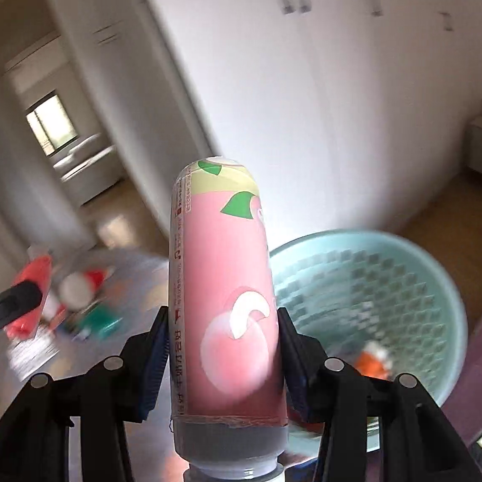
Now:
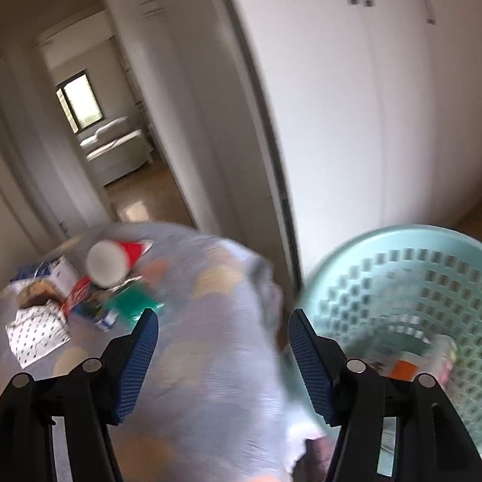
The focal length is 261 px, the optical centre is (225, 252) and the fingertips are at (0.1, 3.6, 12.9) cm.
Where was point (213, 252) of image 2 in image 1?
[157, 273]
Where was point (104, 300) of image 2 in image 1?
[78, 319]
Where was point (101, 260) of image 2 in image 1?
[75, 287]
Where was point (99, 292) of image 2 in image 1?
[74, 314]
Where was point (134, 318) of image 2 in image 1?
[102, 331]
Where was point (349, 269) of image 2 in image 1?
[275, 275]
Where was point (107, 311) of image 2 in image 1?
[81, 328]
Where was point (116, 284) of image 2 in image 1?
[87, 306]
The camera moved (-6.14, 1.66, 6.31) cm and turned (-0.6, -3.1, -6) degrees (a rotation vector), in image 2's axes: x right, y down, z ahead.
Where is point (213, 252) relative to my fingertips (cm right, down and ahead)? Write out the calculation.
Match in image 1: (157, 273)
Lens distortion: small
Without the rotation = (157, 273) rotated by (0.6, 3.1, 6) degrees = (170, 264)
Disparity in x = 170 - 213 = -43 px
Pixels from centre = 170 - 225 = -55 px
Depth = (focal length * move right - pixels from centre * move ahead) / disparity = (261 * (-6.14) - (-55) * 6.31) / (-43) = (-1602.54 - (-347.05)) / (-43) = -1255.49 / (-43) = 29.2 cm
Right of the camera = (x - centre x) * depth / focal length = (213 - 225) * 29.2 / 261 = -1.3 cm
Down from the camera = (y - centre y) * depth / focal length = (252 - 252) * 29.2 / 261 = 0.0 cm
Offset = (right, down, depth) - fingertips = (-1.3, 0.0, 29.2) - (0.1, 3.6, 12.9) = (-1.4, -3.6, 16.3) cm
Is that point where the fingertips would close? no
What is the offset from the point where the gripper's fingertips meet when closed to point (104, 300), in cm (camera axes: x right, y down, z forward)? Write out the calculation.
Match in image 1: (78, 319)
Lens distortion: too large to triangulate
Depth by eye ~ 25.7 cm
Right of the camera ~ -13.1 cm
Down from the camera ~ 5.2 cm
Offset = (right, down, depth) - fingertips = (-13.1, 5.2, 25.7) - (0.1, 3.6, 12.9) = (-13.2, 1.6, 12.8) cm
Is that point where the fingertips would close? no
